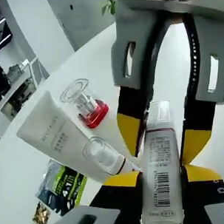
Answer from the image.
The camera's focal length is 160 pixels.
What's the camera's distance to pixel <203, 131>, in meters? Depth: 0.101 m.
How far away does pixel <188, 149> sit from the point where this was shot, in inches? Pixel <188, 149> sits about 4.4 in away.
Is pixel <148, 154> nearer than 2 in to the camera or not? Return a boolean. false
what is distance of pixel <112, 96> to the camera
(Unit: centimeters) About 44.9 cm.
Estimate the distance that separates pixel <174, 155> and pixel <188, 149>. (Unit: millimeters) Roughly 14 mm in a straight line.
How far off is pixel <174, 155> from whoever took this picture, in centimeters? Depth: 10.9 cm.
